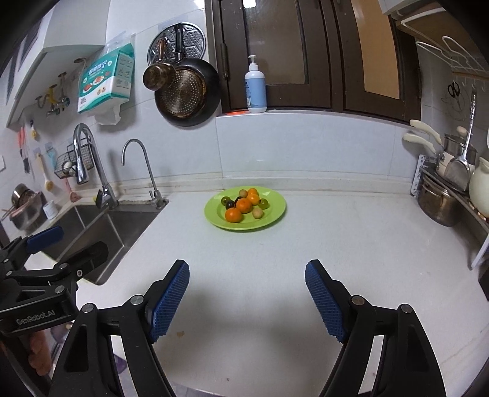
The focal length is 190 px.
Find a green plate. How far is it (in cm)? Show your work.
Pixel: (214, 210)
Edge pixels: (204, 209), (285, 206)
Size in pixels = √((285 - 204)² + (209 - 206)²) = 81 px
True size ≈ 22.1 cm
Depth = focal length · true size / size in pixels = 190 · 22.1 / 81 = 51.8 cm
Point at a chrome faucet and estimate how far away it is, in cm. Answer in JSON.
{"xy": [106, 196], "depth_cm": 61.5}
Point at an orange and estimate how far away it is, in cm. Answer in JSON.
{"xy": [233, 215], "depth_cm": 45.5}
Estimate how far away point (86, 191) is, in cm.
77.3
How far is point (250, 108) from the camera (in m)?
0.511
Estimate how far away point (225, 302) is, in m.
0.290
